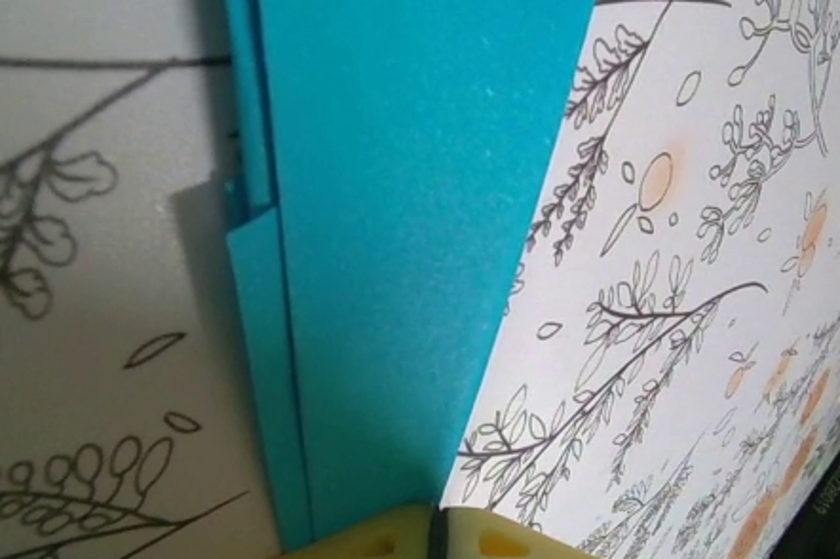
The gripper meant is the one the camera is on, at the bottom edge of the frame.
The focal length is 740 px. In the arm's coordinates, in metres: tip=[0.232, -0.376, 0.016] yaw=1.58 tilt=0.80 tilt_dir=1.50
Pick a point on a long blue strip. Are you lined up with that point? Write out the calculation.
Long blue strip: pixel (413, 101)
Where the gripper would land if it went straight down: (419, 533)
Error right in the picture: about -0.003 m
Error up in the picture: about 0.058 m
Picture right, in the arm's axes = (cos(yaw), sin(yaw)) = (cos(1.58), sin(1.58)) = (-0.009, 1.000)
Picture up, in the arm's axes = (-sin(yaw), cos(yaw)) = (-1.000, -0.009)
Move = error right * picture right + error up * picture up = -0.003 * (-0.009, 1.000) + 0.058 * (-1.000, -0.009) = (-0.058, -0.004) m
Goal = tip + move = (0.232, -0.376) + (-0.058, -0.004) = (0.174, -0.380) m
Length of the move = sqrt((-0.058)^2 + (-0.004)^2) = 0.058 m
Lined up (within 0.02 m)? 0.058 >= 0.02, so no
